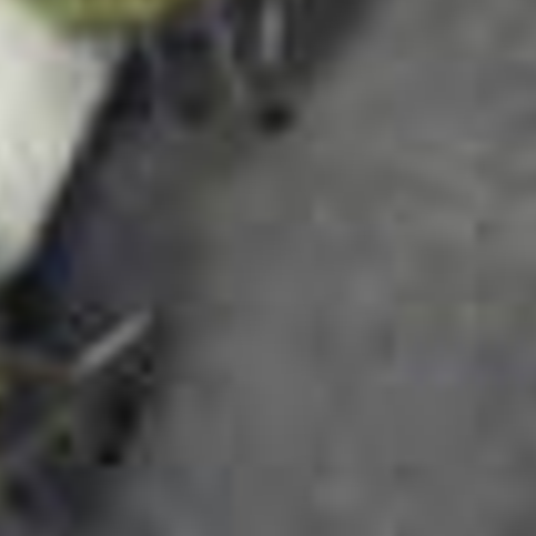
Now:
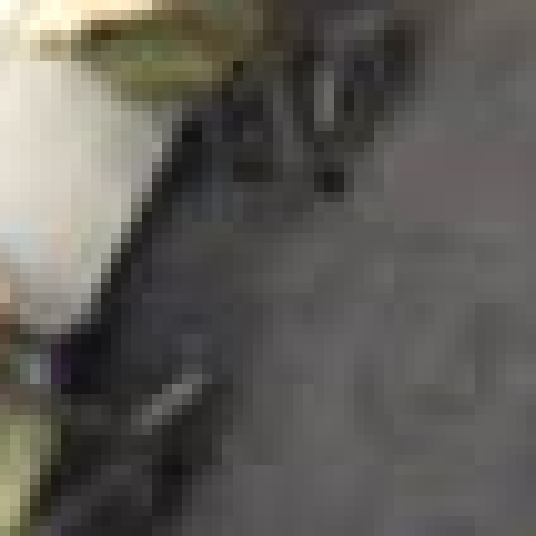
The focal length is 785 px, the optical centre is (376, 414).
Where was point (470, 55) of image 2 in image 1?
out of view
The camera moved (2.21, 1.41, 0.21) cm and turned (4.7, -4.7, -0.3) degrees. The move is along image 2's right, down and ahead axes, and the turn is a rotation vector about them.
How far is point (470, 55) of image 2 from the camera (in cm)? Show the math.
Same point in image 1: out of view, so can't triangulate
Estimated depth: about 168.0 cm
